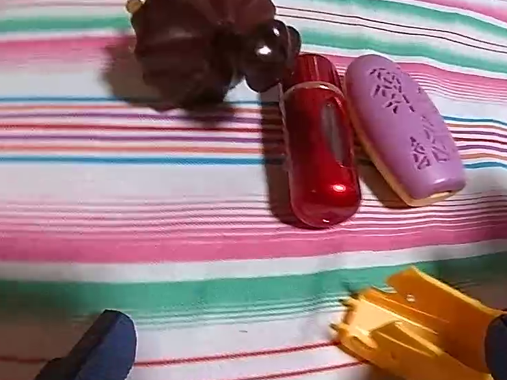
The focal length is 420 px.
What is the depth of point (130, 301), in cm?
11.7
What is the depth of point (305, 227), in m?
0.151
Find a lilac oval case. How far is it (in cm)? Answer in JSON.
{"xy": [405, 129], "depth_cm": 16.0}
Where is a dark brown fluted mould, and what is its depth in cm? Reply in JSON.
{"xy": [203, 27], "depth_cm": 13.9}
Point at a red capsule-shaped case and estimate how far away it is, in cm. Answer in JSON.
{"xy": [320, 150], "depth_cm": 14.4}
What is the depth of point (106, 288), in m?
0.117
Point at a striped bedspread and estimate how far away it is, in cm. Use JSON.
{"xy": [107, 191], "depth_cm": 13.5}
